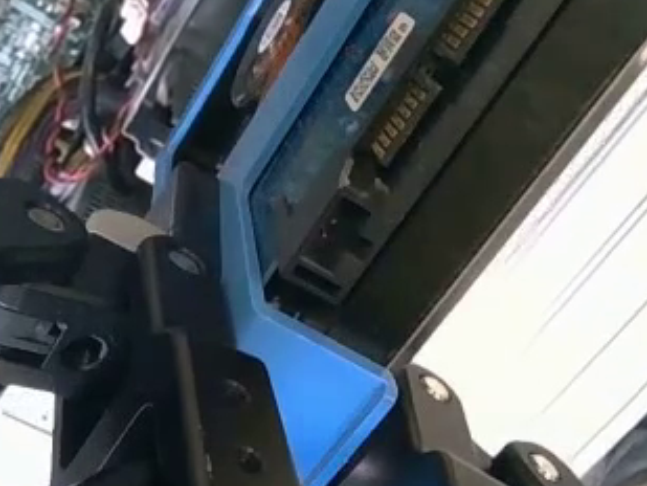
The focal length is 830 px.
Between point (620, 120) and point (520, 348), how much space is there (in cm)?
13.9

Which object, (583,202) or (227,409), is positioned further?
(583,202)

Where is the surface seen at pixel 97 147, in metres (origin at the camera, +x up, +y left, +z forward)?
(0.033, 0.079, 0.285)

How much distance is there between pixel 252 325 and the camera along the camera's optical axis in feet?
0.37

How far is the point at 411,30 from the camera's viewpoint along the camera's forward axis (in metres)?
0.12

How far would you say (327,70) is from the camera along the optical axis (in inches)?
5.65

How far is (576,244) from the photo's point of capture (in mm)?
466

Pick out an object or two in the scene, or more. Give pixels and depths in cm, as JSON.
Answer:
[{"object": "disk", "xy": [447, 9], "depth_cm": 11.9}]

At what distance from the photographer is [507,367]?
49.5 centimetres

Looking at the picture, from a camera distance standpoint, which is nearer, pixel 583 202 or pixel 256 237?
pixel 256 237

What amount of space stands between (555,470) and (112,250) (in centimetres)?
6.8

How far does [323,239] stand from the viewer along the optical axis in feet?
0.40

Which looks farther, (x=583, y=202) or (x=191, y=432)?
(x=583, y=202)

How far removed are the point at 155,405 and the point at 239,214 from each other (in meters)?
0.06

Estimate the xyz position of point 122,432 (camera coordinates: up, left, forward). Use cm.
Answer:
(-2.2, 2.3, 9.3)

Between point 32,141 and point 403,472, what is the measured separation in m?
0.25

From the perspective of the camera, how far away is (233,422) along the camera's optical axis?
84mm

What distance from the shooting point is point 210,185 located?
0.15 meters
